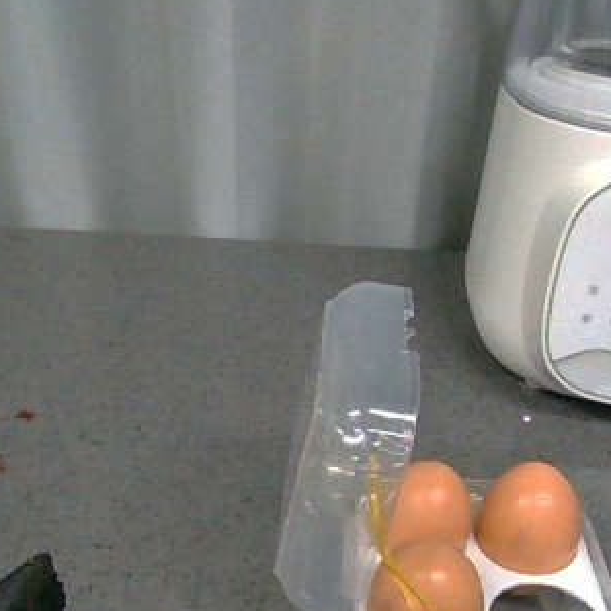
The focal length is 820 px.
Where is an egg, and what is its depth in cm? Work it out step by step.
Pixel: (530, 525)
Edges: (483, 506), (581, 530)
Span in pixels = √((581 − 483)² + (530 − 506)²) = 101 px
Physical span ≈ 3.8 cm
Distance = focal length × physical span / span in pixels = 820 × 3.8 / 101 = 30.9 cm
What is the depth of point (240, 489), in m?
0.414
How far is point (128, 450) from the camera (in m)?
0.439
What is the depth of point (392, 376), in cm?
24.2
